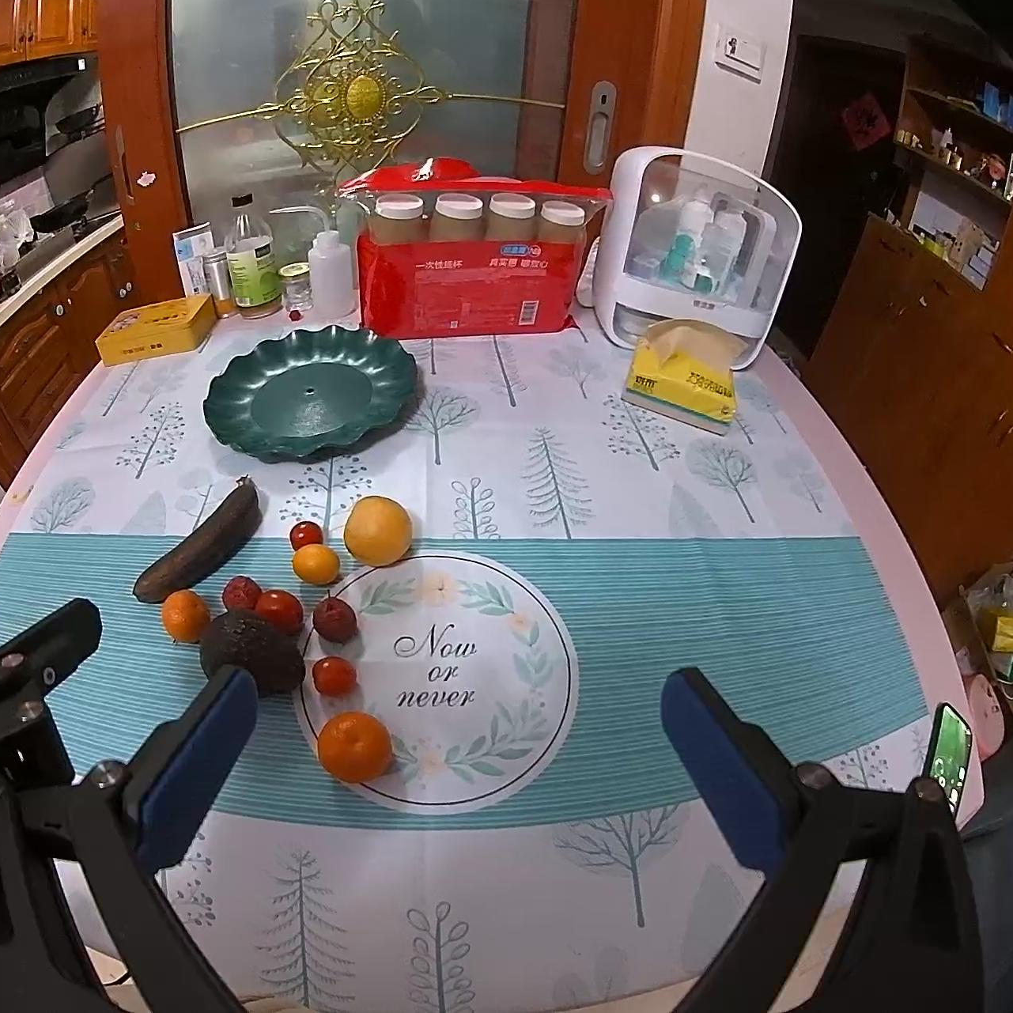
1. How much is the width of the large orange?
about 52 millimetres
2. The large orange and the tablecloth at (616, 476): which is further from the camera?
the tablecloth
